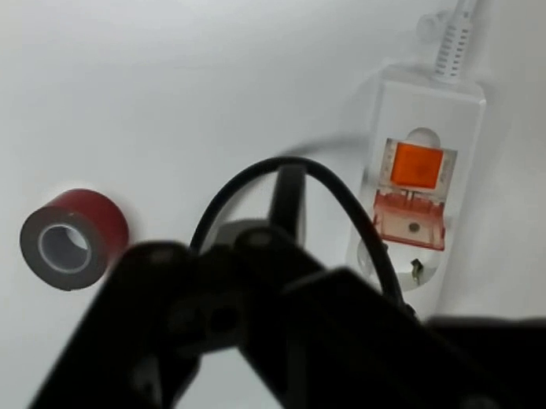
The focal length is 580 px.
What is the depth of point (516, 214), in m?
0.309
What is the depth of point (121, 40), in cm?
30.3
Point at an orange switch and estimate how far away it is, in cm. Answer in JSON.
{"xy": [418, 160], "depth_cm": 26.9}
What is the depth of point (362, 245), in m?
0.294
